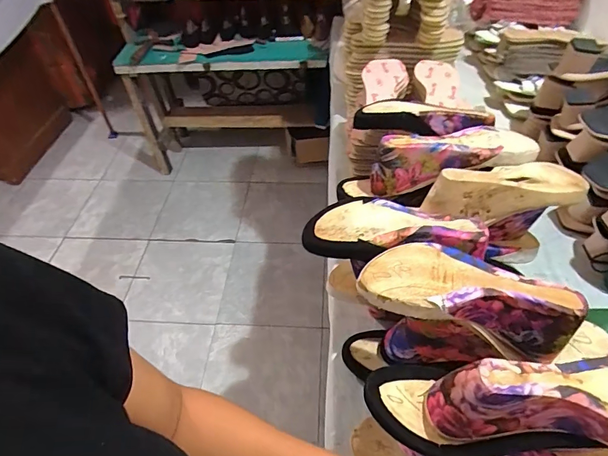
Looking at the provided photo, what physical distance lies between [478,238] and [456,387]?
175 millimetres

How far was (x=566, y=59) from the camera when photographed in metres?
0.788

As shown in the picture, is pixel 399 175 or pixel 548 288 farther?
pixel 399 175

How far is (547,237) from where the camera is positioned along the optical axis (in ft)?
2.376

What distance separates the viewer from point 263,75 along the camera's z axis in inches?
85.97

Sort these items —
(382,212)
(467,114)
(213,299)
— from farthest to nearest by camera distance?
(213,299) > (467,114) > (382,212)

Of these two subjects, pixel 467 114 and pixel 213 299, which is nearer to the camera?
pixel 467 114

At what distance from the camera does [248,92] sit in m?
2.328

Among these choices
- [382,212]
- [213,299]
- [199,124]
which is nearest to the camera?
[382,212]

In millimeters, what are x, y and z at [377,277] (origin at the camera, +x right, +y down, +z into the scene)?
(77, 51, 404)

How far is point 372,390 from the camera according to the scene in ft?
1.330

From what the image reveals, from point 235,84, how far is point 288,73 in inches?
14.29

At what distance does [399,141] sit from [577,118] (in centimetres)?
45.1

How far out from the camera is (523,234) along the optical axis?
0.573 metres

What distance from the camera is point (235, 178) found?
209.4 centimetres

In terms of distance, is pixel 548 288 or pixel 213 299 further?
pixel 213 299

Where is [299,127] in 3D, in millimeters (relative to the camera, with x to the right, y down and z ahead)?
(-21, -508, 1950)

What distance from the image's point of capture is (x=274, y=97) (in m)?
2.419

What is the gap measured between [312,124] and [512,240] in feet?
4.715

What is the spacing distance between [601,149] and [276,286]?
1172mm

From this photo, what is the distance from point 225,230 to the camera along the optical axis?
1829mm

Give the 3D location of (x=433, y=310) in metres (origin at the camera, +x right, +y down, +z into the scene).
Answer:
(0.126, 0.080, 0.376)

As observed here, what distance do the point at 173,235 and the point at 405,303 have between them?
1604mm
